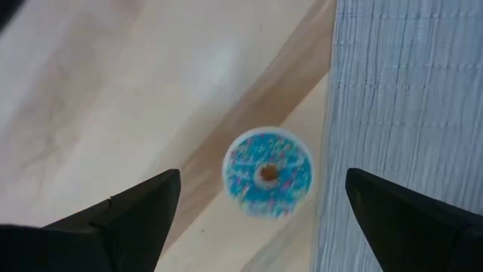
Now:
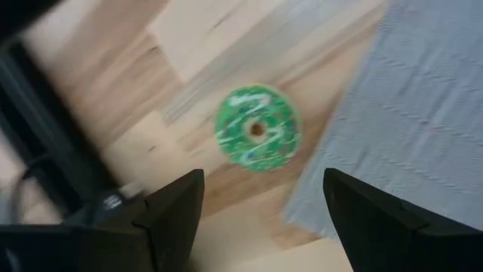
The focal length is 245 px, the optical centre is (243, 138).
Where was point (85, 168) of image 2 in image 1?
out of view
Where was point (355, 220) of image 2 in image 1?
on the gripper
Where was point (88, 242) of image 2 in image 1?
on the gripper
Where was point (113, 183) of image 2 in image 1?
out of view
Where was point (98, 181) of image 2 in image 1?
out of view
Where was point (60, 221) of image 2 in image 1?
out of view
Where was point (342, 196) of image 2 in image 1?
on the gripper
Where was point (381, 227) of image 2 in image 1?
on the gripper
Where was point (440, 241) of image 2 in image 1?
on the gripper
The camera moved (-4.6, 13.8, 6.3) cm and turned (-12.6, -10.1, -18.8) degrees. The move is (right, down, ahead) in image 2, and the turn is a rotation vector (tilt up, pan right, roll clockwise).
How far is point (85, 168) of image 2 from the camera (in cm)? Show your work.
Match in image 1: out of view, so can't triangulate
Depth ~ 19.8 cm
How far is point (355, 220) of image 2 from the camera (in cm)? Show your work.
Match in image 1: it moves with the camera, so can't triangulate
Depth ~ 8.0 cm
